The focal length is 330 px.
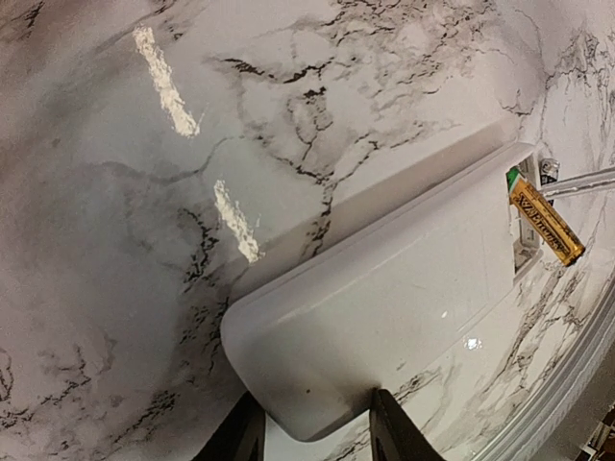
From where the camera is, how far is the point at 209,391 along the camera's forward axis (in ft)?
0.291

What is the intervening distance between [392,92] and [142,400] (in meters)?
0.123

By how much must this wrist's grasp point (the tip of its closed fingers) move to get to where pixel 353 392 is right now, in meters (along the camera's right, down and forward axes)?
(0.010, -0.008, -0.006)

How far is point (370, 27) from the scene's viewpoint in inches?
3.43

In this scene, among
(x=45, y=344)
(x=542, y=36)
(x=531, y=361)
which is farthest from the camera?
(x=531, y=361)

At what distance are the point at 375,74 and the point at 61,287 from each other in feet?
0.359

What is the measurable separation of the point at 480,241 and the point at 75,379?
0.436 feet

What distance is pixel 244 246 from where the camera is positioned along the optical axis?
8.6 centimetres

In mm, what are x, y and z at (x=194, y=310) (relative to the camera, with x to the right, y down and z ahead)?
(-32, 20, 83)

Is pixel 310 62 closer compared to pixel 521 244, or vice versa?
pixel 310 62

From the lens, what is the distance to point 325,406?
8.4cm

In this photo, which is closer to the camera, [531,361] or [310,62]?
[310,62]

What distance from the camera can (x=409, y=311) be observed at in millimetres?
88

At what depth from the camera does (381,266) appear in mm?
81

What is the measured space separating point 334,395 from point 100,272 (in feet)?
0.236

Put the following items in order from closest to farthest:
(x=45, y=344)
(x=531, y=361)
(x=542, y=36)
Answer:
(x=45, y=344), (x=542, y=36), (x=531, y=361)

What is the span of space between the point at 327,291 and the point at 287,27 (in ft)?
0.238

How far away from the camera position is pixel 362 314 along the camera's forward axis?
0.267 ft

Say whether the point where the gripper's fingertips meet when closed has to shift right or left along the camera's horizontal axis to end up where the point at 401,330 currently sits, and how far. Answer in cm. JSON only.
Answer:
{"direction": "right", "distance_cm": 2.4}

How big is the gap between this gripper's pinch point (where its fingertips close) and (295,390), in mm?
20

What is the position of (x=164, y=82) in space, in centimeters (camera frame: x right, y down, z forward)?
(-3.7, -3.9, 6.9)

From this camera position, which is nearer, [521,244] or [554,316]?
[521,244]

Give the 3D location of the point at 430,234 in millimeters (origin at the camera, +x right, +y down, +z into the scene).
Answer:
(32, -1, 85)

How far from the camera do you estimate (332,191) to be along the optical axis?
9.2 cm

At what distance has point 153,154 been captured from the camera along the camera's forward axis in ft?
0.237

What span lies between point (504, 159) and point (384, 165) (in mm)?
44

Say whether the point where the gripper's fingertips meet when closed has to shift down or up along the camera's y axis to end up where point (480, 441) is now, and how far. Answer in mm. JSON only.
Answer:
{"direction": "down", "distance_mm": 81}
